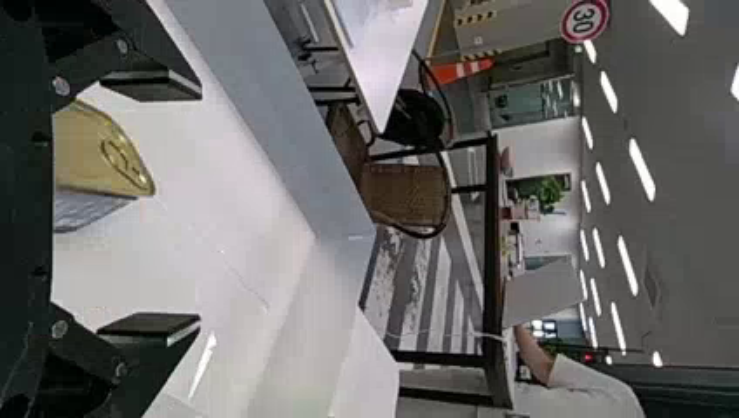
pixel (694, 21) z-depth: 367.0 cm
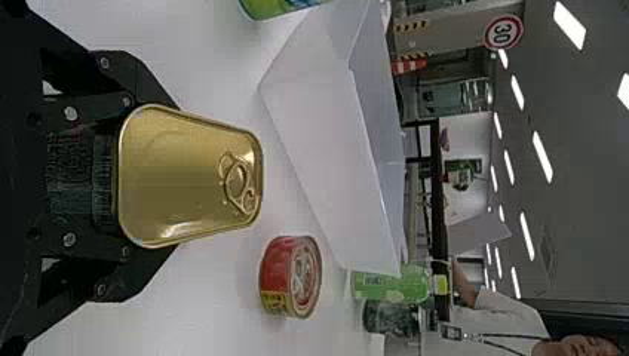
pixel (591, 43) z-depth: 384.1 cm
